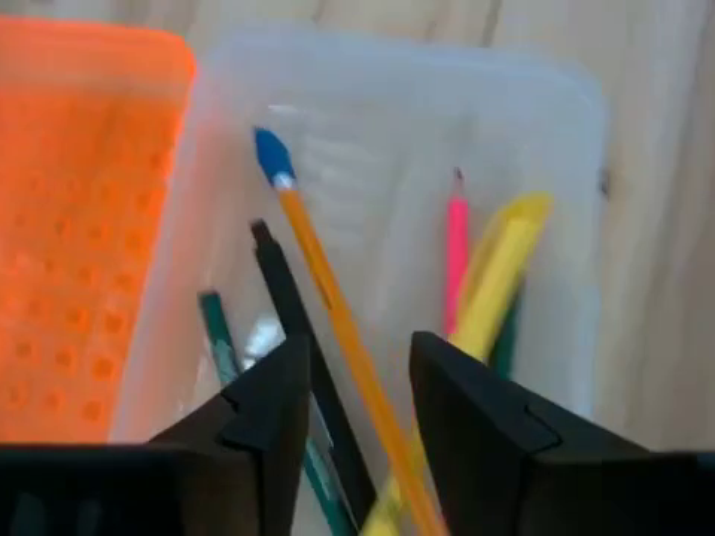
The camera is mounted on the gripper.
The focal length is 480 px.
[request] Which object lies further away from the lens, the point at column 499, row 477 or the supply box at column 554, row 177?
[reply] the supply box at column 554, row 177
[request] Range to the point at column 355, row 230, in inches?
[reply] 7.2 inches
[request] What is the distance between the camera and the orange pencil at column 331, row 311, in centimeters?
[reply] 17.2 centimeters
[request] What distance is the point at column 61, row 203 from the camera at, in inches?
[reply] 7.5 inches
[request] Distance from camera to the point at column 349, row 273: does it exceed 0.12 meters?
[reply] yes
